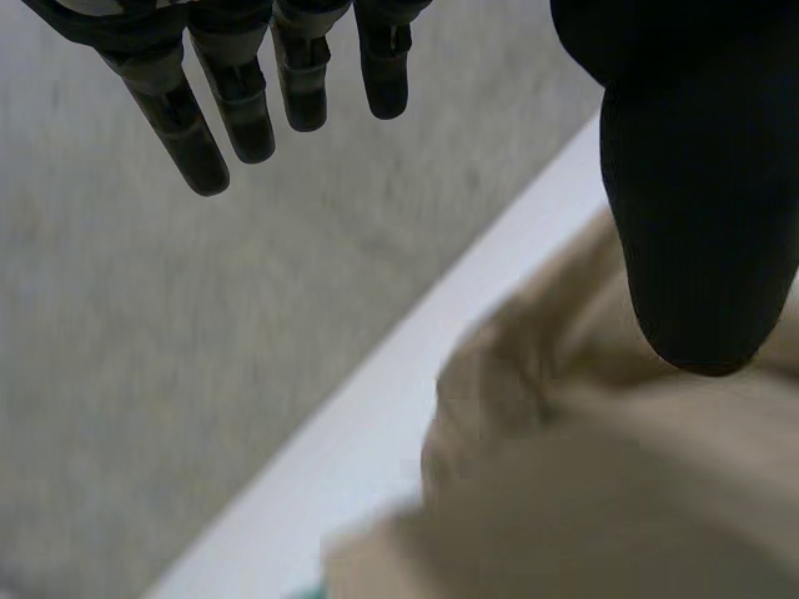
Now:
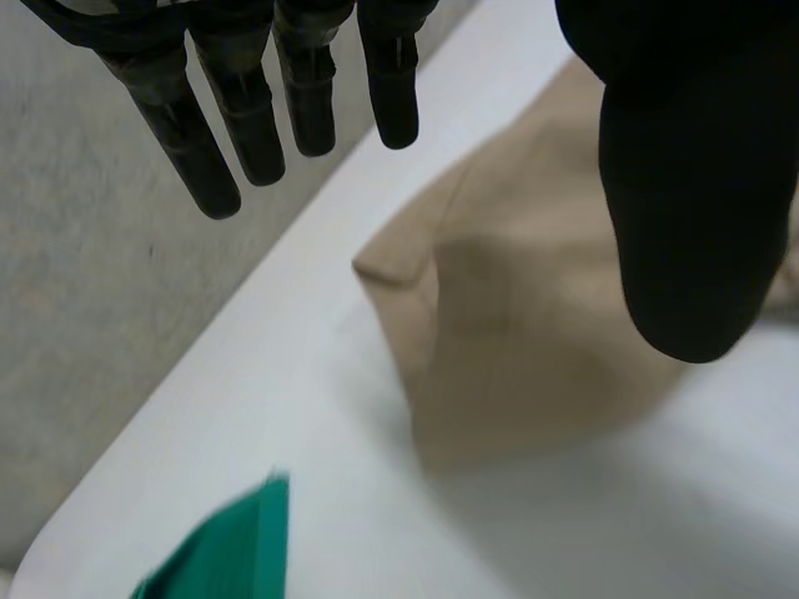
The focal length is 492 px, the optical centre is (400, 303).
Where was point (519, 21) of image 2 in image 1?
[571, 196]
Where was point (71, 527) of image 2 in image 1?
out of view
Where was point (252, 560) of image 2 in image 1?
out of view
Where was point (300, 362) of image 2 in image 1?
[365, 482]
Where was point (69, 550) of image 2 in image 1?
out of view
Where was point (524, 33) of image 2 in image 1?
[574, 207]
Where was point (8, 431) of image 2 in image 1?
[123, 517]
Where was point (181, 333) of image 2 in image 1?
[269, 445]
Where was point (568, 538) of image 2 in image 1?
out of view
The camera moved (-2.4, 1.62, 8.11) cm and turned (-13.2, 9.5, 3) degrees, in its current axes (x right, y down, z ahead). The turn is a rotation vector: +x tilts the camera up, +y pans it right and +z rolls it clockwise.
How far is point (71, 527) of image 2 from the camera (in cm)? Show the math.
Same point in image 1: out of view, so can't triangulate
Depth ≈ 48.6 cm
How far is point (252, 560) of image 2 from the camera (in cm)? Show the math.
Same point in image 1: out of view, so can't triangulate
Depth ≈ 25.9 cm
